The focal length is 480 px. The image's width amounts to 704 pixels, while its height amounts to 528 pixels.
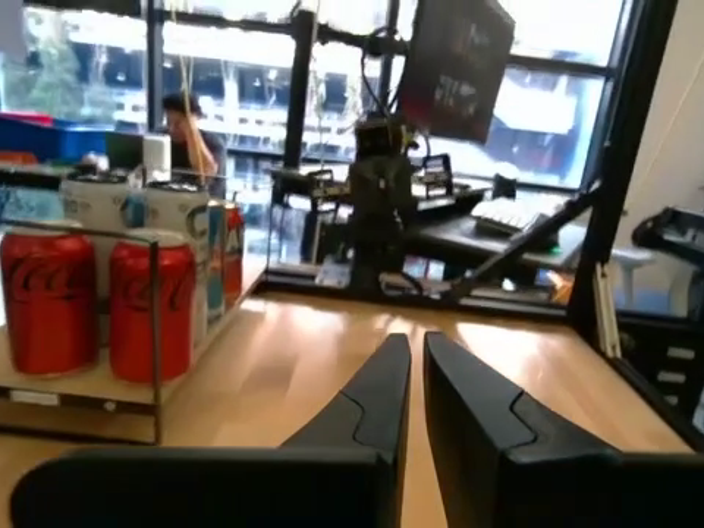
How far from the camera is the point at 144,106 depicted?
11.479 ft

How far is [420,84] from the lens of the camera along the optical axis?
1.092m

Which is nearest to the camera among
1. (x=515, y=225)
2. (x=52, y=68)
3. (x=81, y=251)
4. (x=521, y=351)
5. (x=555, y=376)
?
(x=81, y=251)

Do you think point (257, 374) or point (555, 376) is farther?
point (555, 376)

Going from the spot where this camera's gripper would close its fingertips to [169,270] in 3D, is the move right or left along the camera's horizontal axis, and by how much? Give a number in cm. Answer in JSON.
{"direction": "left", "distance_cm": 15.5}

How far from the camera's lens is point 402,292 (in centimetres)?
78.9

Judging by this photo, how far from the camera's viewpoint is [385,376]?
0.081m

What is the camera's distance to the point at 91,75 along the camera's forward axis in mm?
3444

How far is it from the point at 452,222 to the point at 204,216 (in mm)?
862

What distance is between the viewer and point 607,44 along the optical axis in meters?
3.511

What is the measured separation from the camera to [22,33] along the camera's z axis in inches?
124.47

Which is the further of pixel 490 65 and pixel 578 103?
pixel 578 103

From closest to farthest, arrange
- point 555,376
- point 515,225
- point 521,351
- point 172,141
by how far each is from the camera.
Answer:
point 555,376
point 521,351
point 515,225
point 172,141

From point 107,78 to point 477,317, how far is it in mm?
3608

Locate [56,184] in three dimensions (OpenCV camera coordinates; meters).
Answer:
(-1.244, -0.337, 2.032)

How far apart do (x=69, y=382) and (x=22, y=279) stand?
0.091 m

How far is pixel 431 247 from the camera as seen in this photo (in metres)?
1.034

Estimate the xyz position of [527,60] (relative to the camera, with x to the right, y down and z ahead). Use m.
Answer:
(1.323, -1.531, 3.532)

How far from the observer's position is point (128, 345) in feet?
1.248

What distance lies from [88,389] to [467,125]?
1.212 meters

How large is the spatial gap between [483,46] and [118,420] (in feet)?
4.063

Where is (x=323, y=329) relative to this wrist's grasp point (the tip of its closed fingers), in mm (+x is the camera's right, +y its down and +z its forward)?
(-53, 70, 549)

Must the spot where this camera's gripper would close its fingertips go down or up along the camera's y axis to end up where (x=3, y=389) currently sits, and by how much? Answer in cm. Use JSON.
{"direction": "down", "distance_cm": 7.9}

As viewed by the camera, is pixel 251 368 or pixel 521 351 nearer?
pixel 251 368

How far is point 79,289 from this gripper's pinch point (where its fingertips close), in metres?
0.358

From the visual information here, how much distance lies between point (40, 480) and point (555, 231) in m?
0.784

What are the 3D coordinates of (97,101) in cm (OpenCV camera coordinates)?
(-183.6, -117.1, 348.0)
